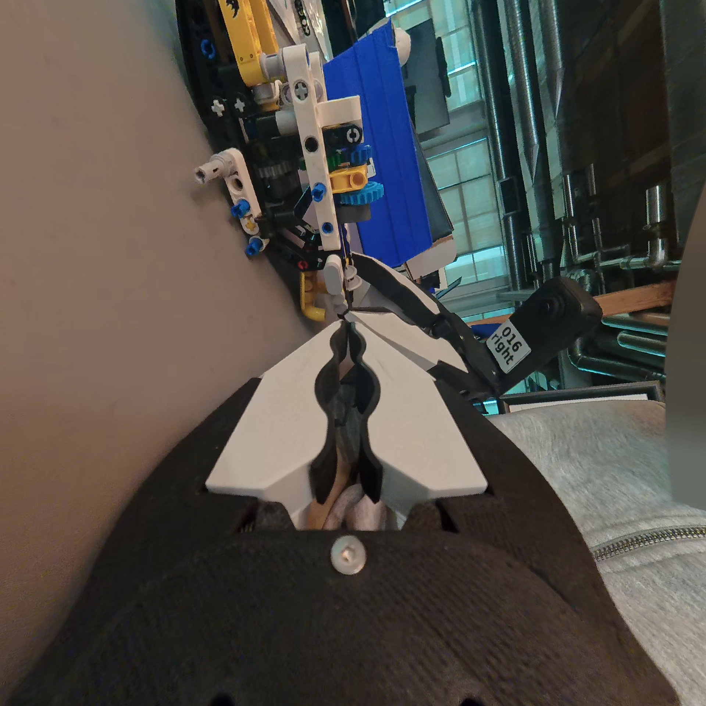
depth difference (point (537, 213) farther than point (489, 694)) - 4.61m
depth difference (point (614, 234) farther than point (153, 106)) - 3.40m
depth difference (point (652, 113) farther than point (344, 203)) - 2.59m
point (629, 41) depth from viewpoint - 2.82m
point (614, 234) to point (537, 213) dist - 1.41m
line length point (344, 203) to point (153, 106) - 0.08m
